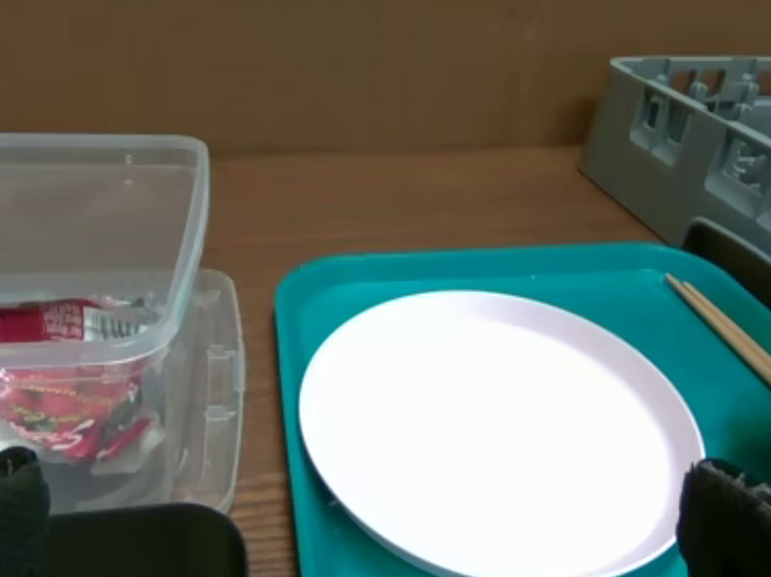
Relative to the jaws, the side-to-side position of the large white plate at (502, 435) is 2.6 inches to the right.
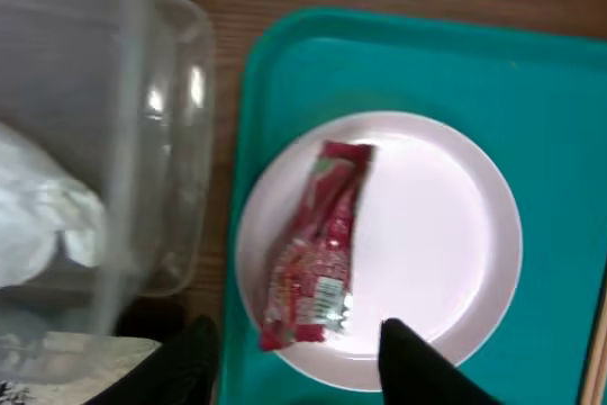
Relative to the jaws, the side-to-side position of the teal tray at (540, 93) is 6.5 inches to the right.
